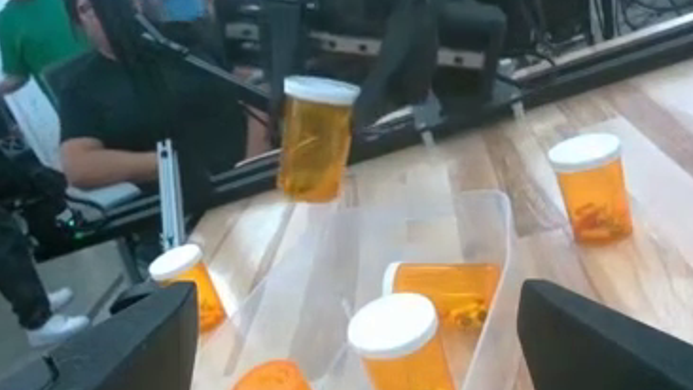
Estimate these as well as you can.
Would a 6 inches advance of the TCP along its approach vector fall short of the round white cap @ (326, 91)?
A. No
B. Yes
B.
